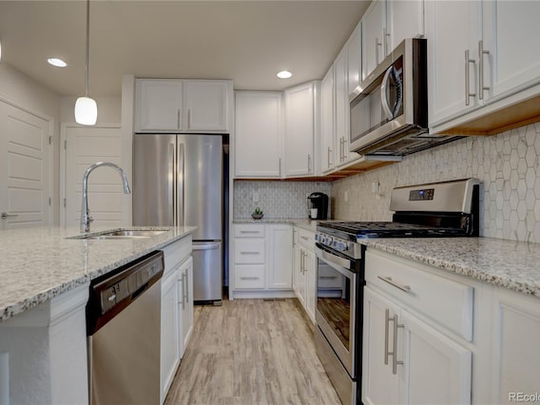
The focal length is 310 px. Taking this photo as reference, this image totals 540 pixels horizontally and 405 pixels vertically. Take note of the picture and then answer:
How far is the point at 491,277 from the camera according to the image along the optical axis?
28.4 inches

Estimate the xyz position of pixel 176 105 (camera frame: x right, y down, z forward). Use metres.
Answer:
(-1.04, -1.08, 3.42)

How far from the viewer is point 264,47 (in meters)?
2.74

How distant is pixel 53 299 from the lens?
60 cm

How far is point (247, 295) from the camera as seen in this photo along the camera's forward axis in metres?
3.54

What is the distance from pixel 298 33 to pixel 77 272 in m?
2.47

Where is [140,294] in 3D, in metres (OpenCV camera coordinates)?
(-0.45, 0.32, 1.07)

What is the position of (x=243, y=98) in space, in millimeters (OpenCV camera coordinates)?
(-313, -1240, 3682)

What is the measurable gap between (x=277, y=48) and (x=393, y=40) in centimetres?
128

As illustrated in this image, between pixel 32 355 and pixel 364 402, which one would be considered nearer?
pixel 32 355

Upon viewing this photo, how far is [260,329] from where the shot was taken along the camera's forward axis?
2.62m

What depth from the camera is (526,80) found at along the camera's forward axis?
0.97m

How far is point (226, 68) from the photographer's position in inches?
125

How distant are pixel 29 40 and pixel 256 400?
3326 millimetres

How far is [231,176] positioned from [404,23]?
2340mm

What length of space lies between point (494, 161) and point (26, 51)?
12.5ft

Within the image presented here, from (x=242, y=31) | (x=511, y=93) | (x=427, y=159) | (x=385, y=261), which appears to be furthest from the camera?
(x=242, y=31)

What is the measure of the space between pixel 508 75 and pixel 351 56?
5.14 ft

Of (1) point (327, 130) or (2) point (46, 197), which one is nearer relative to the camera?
(1) point (327, 130)

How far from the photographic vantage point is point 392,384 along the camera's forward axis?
3.89 ft

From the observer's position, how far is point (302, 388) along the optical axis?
5.86 feet

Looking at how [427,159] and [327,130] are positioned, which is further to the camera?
[327,130]

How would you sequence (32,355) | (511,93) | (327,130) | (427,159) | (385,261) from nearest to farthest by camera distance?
(32,355), (511,93), (385,261), (427,159), (327,130)
